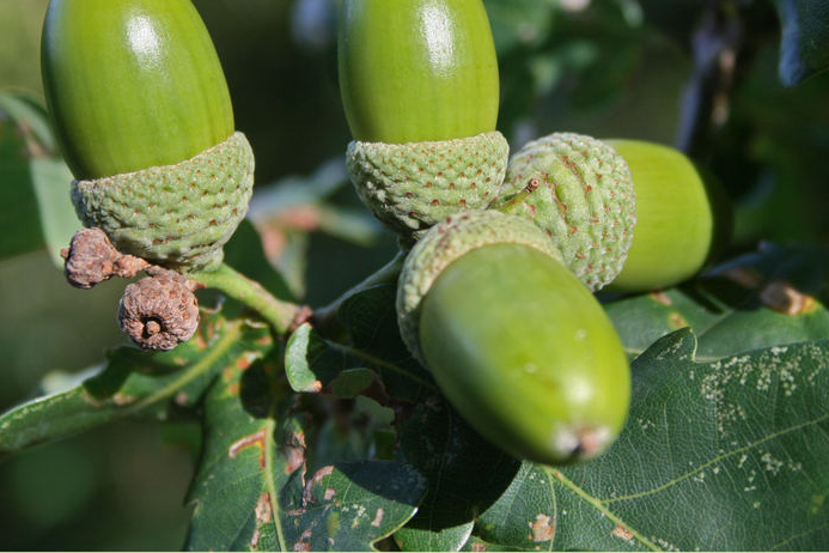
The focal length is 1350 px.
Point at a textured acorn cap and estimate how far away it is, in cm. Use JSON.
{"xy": [174, 206], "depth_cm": 12.4}
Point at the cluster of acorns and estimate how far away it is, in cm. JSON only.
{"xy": [402, 171], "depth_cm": 12.7}
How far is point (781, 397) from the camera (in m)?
0.122
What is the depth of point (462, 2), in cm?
12.8
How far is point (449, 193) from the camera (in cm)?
12.7
